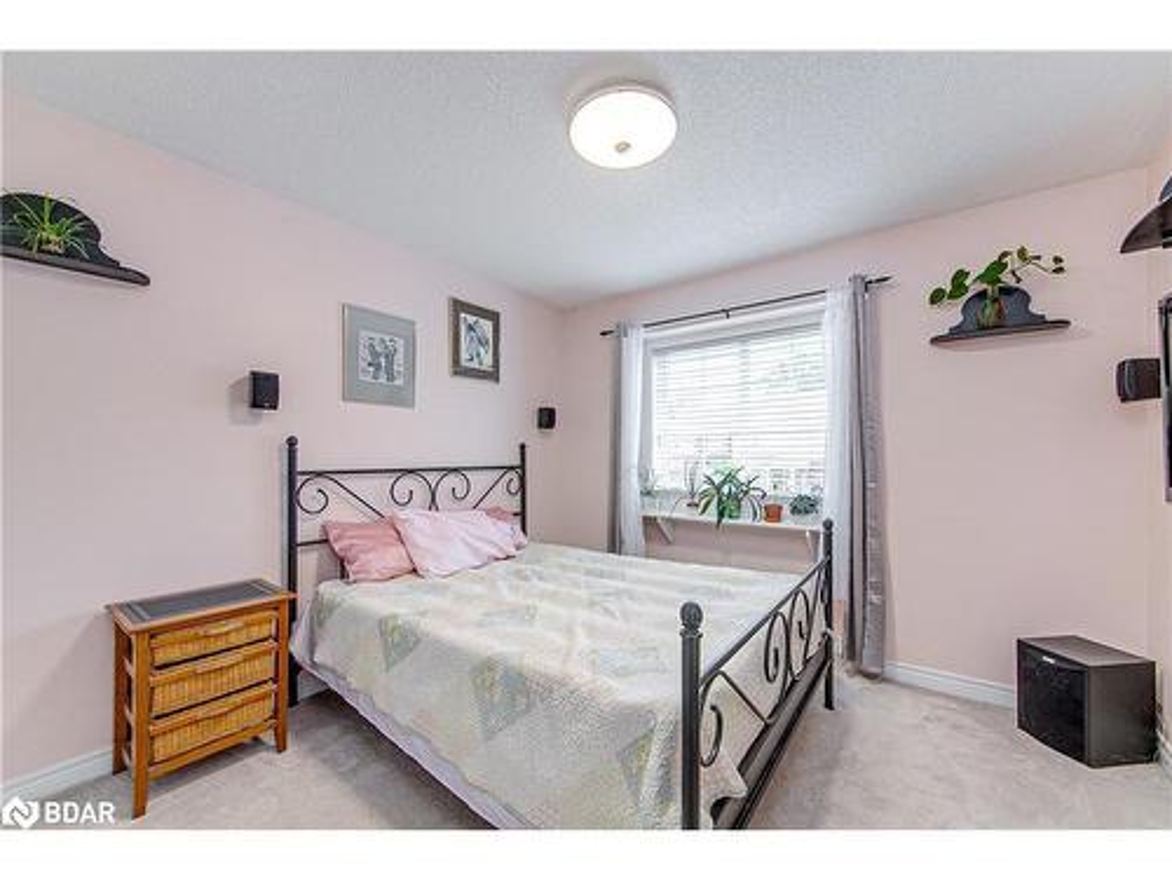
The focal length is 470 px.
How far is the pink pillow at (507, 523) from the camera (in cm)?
311.3
